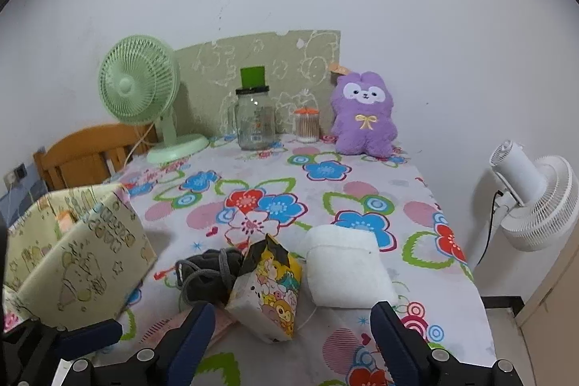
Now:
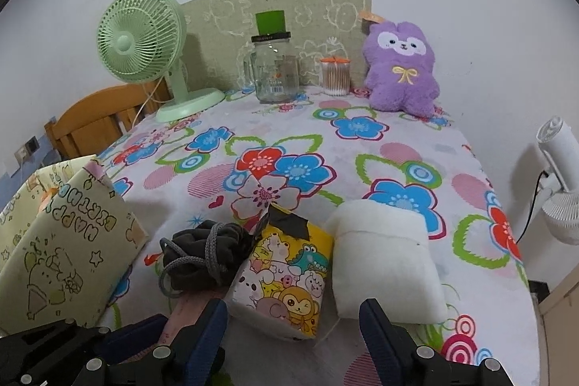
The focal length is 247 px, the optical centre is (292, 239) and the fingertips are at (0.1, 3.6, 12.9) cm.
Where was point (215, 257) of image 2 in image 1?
[229, 269]
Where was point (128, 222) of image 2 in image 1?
[143, 242]
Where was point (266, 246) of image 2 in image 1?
[266, 266]
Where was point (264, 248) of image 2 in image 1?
[265, 267]
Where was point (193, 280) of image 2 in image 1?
[208, 289]
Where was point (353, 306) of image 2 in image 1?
[324, 296]
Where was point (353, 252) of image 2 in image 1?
[321, 260]
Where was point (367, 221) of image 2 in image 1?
[329, 238]
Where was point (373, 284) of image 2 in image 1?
[337, 281]
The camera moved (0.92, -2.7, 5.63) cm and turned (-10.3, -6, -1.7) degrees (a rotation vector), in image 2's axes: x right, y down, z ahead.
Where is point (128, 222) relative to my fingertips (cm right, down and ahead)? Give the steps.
Match in image 1: (143, 242)
Lens distortion: too large to triangulate
Depth by eye: about 17.5 cm
Right of the camera: about -13.8 cm
Down from the camera: about -1.5 cm
From the fingertips = (right, down, depth) - fingertips = (-13.8, -1.5, 17.5) - (0.1, 3.6, 12.9) = (-13.9, -5.1, 4.6) cm
If I closed now, would that point be between the fingertips? no
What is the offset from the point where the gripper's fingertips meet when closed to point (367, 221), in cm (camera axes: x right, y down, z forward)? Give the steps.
Match in image 1: (329, 238)
Lens distortion: small
With the camera's turn undone = (329, 238) rotated by (10.3, 6, 1.7) degrees = (358, 194)
Parallax in y = 194 - 221 = -27 px
Pixels from centre = 194 - 239 = -45 px
Depth = (focal length * move down - pixels from centre * move ahead) / parallax = (247 * (-2.7) - (-45) * 5.63) / (-27) = (-666.9 - (-253.35)) / (-27) = -413.55 / (-27) = 15.3 cm
Right of the camera: about 4.8 cm
Down from the camera: about -1.2 cm
From the fingertips = (right, down, depth) - fingertips = (4.8, -1.2, 15.3) - (0.1, 3.6, 12.9) = (4.7, -4.8, 2.4) cm
If I closed now, would that point be between the fingertips? no
